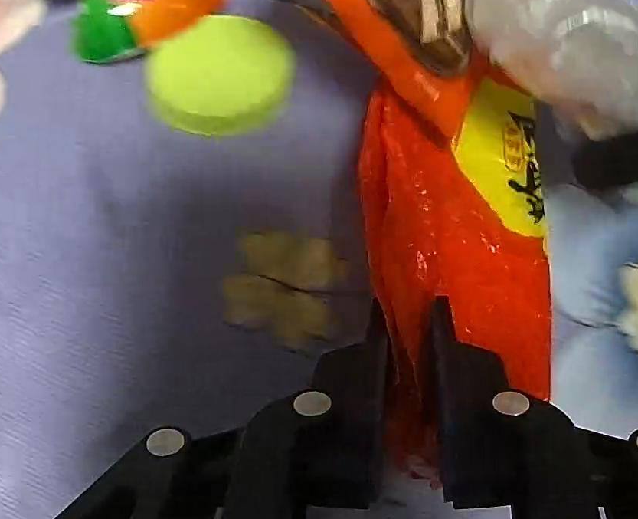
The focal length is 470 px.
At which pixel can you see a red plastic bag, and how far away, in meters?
[458,251], 0.114 meters

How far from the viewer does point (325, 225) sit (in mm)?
155

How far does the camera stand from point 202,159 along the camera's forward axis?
0.519ft

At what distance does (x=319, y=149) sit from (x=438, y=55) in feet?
0.205

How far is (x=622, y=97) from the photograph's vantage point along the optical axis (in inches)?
4.23

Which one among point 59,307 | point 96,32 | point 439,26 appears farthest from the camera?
point 96,32

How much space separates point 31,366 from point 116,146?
8.1 centimetres

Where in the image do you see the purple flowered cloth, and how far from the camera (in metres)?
(37, 236), 0.139 metres

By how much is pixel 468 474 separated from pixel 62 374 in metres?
0.116

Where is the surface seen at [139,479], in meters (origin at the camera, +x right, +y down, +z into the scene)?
(-0.030, 0.035, 0.066)

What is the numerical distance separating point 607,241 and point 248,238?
0.468 ft

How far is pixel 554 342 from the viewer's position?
0.148 metres

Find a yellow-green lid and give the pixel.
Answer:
[220,75]

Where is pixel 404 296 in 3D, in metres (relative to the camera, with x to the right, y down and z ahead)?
(0.020, 0.009, 0.112)

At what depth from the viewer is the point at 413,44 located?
111mm

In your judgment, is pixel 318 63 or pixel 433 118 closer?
pixel 433 118

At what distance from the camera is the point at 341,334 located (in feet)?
0.467

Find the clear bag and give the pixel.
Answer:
(573, 44)

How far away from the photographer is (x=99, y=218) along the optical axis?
14.5 cm

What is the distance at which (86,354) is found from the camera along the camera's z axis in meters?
0.128

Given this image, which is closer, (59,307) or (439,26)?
(439,26)
